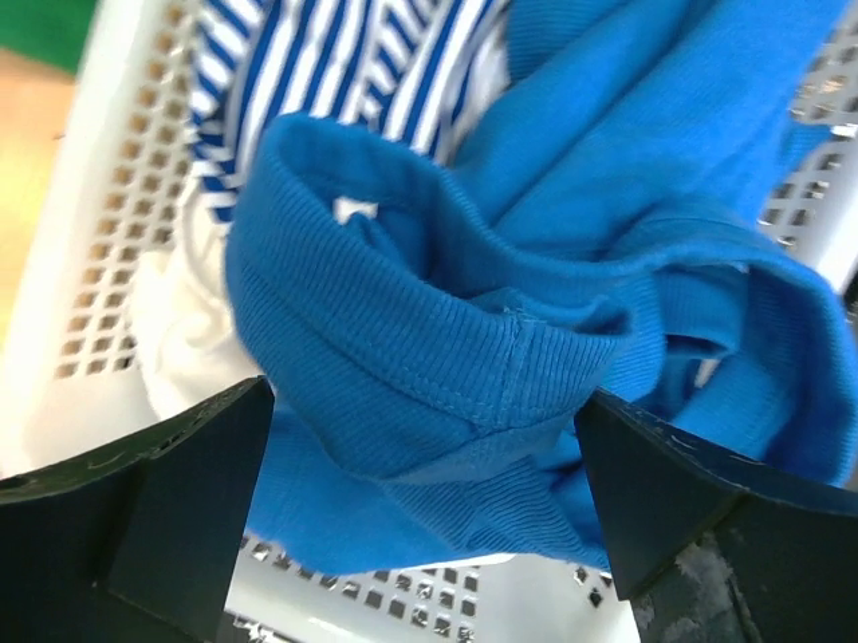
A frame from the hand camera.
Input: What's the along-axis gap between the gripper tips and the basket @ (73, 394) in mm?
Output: 37
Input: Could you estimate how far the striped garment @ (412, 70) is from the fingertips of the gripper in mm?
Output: 100
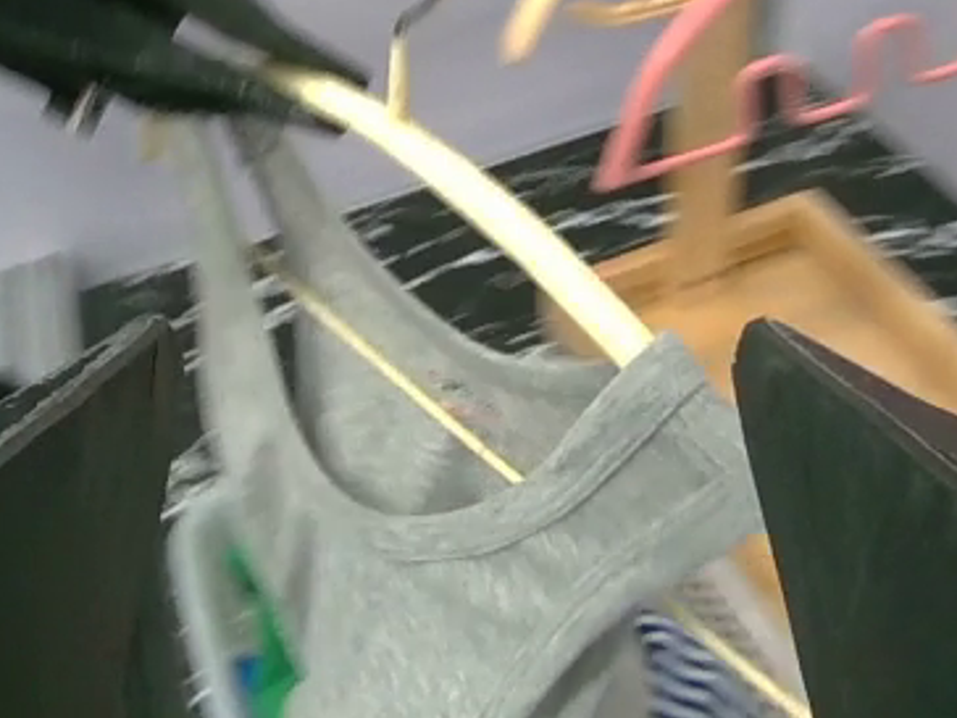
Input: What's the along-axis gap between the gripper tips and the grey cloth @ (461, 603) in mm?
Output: 33
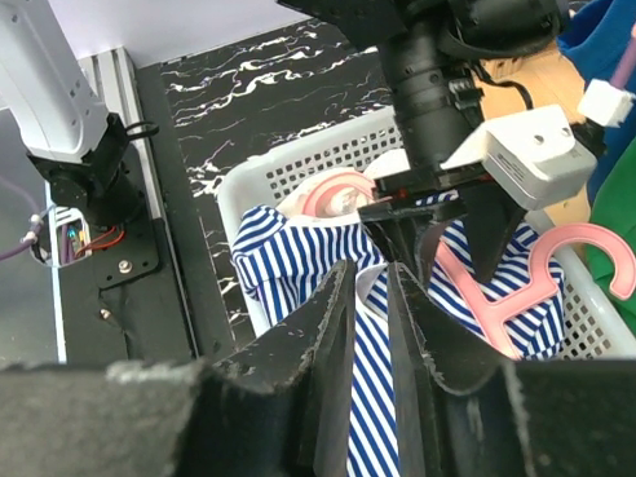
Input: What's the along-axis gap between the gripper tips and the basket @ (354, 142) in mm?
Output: 309
